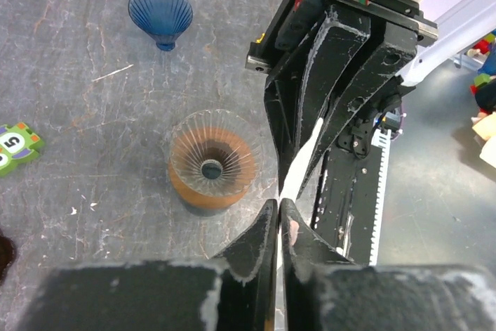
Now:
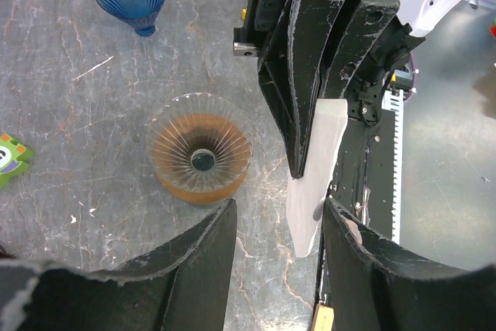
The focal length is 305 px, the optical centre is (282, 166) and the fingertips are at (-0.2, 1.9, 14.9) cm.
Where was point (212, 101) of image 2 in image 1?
[229, 118]
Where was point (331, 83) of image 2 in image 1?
[337, 112]
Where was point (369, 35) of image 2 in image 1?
[383, 75]
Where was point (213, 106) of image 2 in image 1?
[229, 123]
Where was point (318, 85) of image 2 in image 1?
[325, 111]
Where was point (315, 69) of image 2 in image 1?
[325, 96]
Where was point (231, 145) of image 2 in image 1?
[240, 159]
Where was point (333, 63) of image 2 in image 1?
[344, 94]
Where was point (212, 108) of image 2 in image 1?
[229, 125]
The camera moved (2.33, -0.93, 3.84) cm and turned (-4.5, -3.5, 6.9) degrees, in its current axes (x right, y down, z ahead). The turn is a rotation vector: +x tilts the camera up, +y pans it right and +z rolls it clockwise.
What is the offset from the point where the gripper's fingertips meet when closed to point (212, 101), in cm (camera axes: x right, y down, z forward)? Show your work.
Match in image 1: (229, 118)
Lens distortion: small
Without the rotation = (229, 118) rotated by (4.5, 3.5, -6.9) degrees = (241, 99)
Parallax in x = 241 - 212 = 29 px
Pixels from centre = 241 - 282 = -41 px
Depth = (focal length * move right - pixels from centre * move ahead) / parallax = (305 * 2.33 - (-41) * 3.84) / 29 = (710.65 - (-157.44)) / 29 = 868.09 / 29 = 29.9 cm
Right of the camera = (x - centre x) * depth / focal length = (212 - 282) * 29.9 / 305 = -6.9 cm
Down from the camera = (y - centre y) * depth / focal length = (101 - 166) * 29.9 / 305 = -6.4 cm
From the fingertips = (right, down, depth) - fingertips = (-6.9, -6.4, 29.9) - (-0.2, 1.9, 14.9) = (-6.7, -8.3, 15.0) cm
Would closing now pinch that exact spot? no
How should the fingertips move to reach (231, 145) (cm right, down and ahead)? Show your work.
Match in image 1: (240, 159)
Lens distortion: small
Without the rotation = (240, 159) rotated by (4.5, 3.5, -6.9) degrees = (257, 139)
Parallax in x = 257 - 231 = 26 px
Pixels from centre = 257 - 282 = -25 px
Depth = (focal length * move right - pixels from centre * move ahead) / parallax = (305 * 2.33 - (-25) * 3.84) / 26 = (710.65 - (-96)) / 26 = 806.65 / 26 = 31.0 cm
Right of the camera = (x - centre x) * depth / focal length = (231 - 282) * 31.0 / 305 = -5.2 cm
Down from the camera = (y - centre y) * depth / focal length = (145 - 166) * 31.0 / 305 = -2.1 cm
From the fingertips = (right, down, depth) - fingertips = (-5.2, -2.1, 31.0) - (-0.2, 1.9, 14.9) = (-5.0, -4.0, 16.1) cm
Would closing now pinch that exact spot? no
